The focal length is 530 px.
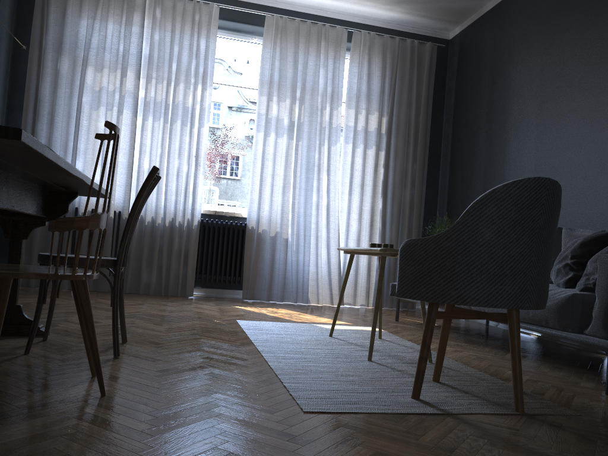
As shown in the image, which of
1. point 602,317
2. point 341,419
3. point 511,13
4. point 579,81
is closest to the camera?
point 341,419

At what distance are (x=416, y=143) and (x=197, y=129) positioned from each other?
223 centimetres

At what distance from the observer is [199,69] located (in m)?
4.92

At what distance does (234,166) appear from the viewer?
541 centimetres

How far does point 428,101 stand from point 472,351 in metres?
3.23

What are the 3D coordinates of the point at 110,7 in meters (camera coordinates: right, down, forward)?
(-1.77, -2.09, 4.82)

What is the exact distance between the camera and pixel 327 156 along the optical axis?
17.1 feet

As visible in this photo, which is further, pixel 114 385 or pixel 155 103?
pixel 155 103

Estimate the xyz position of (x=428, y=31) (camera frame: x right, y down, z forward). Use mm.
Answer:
(1340, -2211, 5672)

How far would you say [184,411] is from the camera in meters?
1.54

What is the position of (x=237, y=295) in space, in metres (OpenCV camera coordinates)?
(-0.65, 0.58, 5.17)

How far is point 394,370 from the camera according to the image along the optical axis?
234cm

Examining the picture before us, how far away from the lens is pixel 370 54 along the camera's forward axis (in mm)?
5323

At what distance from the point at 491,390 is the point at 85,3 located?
4692 mm

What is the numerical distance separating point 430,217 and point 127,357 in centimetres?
412

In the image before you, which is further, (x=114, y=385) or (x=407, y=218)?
(x=407, y=218)

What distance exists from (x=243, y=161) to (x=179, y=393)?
155 inches

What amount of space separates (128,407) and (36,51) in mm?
4185

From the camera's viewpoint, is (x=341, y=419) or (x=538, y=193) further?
(x=538, y=193)

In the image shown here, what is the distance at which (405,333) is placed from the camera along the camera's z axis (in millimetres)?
3569

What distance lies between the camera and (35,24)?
15.2 ft

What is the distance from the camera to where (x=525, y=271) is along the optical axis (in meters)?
1.81

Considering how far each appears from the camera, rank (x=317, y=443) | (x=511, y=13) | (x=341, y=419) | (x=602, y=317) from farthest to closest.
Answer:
(x=511, y=13) → (x=602, y=317) → (x=341, y=419) → (x=317, y=443)
